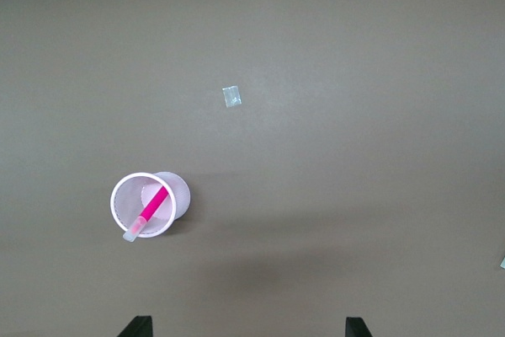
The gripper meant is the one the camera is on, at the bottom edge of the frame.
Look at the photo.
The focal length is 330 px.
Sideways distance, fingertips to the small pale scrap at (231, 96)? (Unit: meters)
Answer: Left by 0.053 m.
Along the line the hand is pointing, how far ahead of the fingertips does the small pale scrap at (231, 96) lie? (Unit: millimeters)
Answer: 371 mm.
